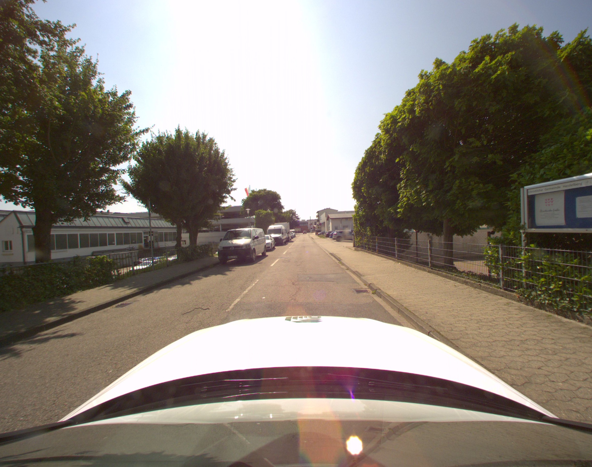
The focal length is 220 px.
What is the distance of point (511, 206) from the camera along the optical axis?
4.31 metres

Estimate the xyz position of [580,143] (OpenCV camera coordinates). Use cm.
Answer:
(413, -129, 326)

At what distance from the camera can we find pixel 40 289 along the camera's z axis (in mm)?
5686

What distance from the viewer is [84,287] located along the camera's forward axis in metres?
6.71

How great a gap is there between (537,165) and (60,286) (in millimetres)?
11471

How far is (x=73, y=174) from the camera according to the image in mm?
6955

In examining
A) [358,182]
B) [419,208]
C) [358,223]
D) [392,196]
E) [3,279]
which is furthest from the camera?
[358,223]

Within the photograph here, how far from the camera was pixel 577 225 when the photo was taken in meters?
3.23

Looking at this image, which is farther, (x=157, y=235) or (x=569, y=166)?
(x=157, y=235)

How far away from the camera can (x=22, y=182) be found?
290 inches

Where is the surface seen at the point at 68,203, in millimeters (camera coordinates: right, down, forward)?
(-6980, -839, 6674)

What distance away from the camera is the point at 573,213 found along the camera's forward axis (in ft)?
10.7

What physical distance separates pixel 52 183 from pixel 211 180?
6.92 m

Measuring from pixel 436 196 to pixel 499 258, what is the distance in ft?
8.14

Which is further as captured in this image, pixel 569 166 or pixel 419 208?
pixel 419 208

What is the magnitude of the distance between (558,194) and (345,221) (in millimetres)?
68638

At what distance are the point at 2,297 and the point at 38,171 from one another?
12.3 ft

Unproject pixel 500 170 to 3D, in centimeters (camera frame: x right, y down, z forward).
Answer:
(522, -160, 578)

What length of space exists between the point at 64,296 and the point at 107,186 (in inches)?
178

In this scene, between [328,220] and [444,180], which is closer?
[444,180]

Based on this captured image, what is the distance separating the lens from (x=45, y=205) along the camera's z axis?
670 cm

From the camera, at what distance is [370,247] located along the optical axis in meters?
13.1

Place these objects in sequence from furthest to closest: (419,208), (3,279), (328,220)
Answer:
1. (328,220)
2. (419,208)
3. (3,279)
